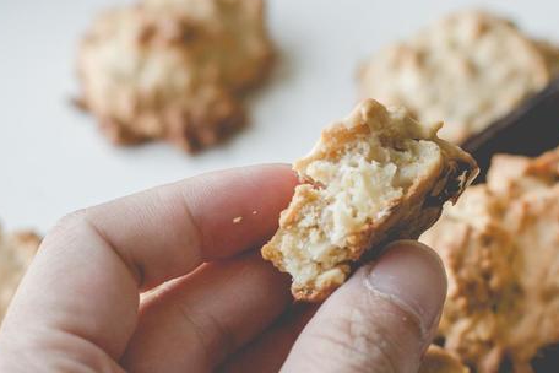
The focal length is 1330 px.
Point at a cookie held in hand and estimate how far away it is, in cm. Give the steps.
Position in the image: (363, 195)
Endpoints: (280, 269), (439, 124)
Size in pixels = √((439 − 280)² + (269 − 124)²) = 215 px
Real size ≈ 4.1 cm
Distance from the camera = focal length × real size ÷ size in pixels = 1330 × 4.1 ÷ 215 = 25.4 cm
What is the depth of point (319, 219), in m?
0.256
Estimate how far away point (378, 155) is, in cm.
25.4
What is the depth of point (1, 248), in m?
0.350
